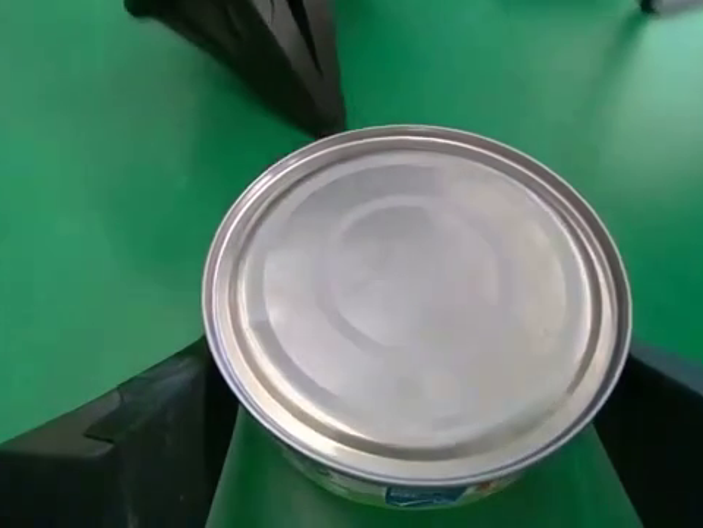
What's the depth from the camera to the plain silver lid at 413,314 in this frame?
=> About 3.5 inches.
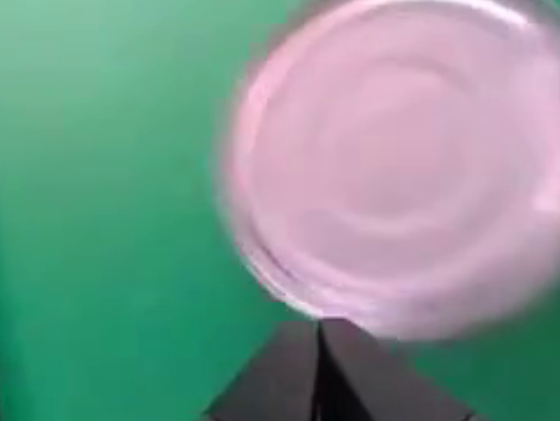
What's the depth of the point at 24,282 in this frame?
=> About 9.7 inches.
